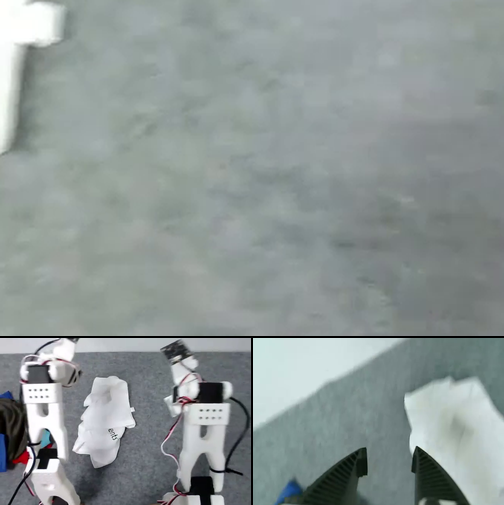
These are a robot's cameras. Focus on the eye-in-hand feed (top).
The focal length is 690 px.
I need the width of the small tag near 42,23. (Unit: inches)
0.7
